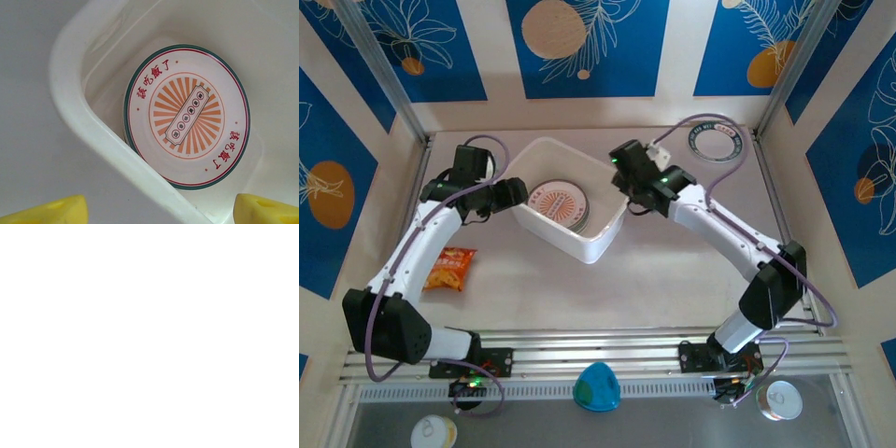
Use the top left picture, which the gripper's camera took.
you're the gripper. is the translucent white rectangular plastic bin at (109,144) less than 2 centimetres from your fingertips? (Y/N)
N.
